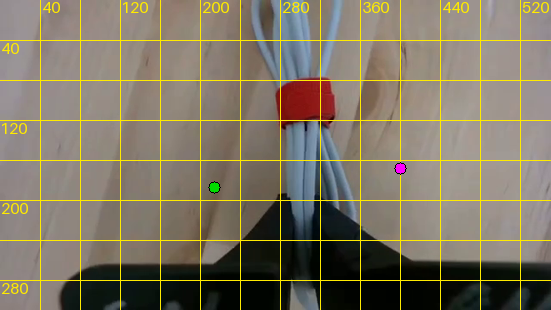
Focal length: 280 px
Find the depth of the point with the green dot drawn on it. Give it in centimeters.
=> Looks like 11.1 cm.
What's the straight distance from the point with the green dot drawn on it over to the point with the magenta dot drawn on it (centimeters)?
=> About 7.4 cm, straight-line.
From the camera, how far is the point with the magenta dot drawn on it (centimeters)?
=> It's about 11.0 cm away.
